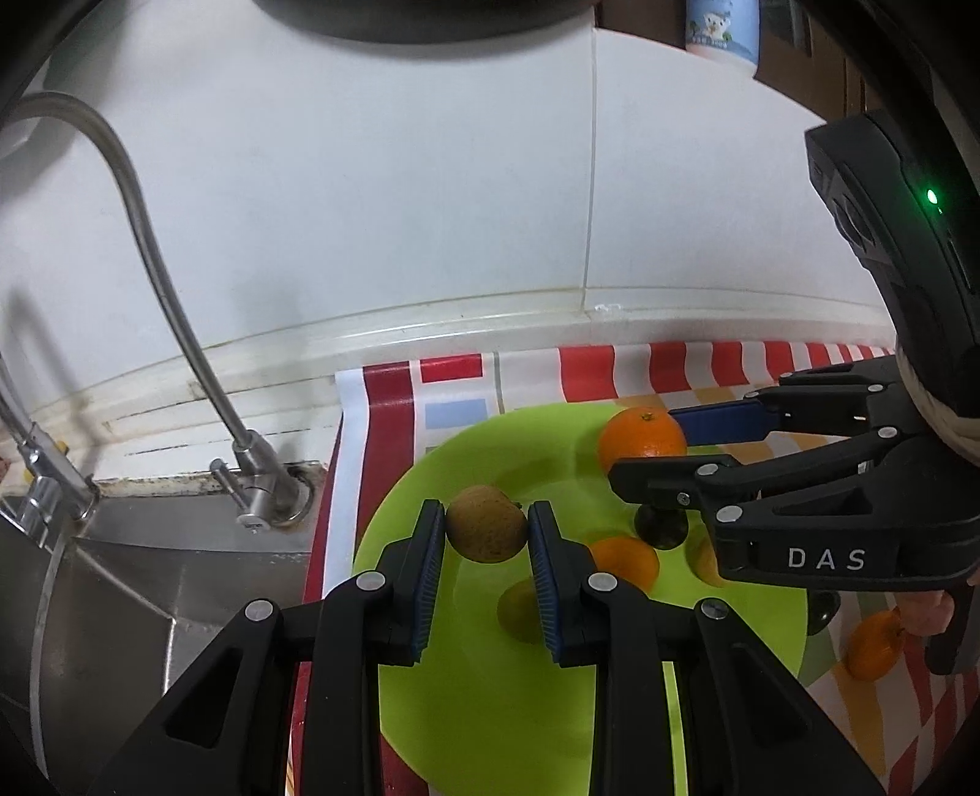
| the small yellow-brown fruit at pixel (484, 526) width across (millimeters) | 26 |
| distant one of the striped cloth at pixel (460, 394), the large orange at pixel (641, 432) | striped cloth |
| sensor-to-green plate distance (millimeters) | 112 |
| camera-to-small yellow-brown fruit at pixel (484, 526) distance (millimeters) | 111 |
